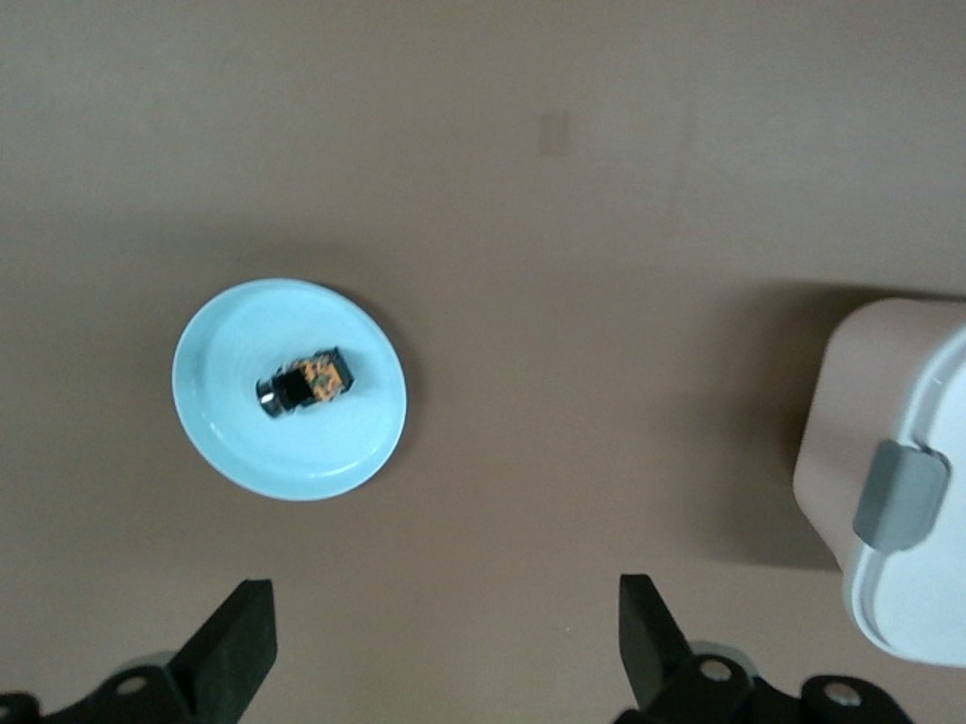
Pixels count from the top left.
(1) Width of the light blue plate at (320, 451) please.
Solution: 18.9 centimetres.
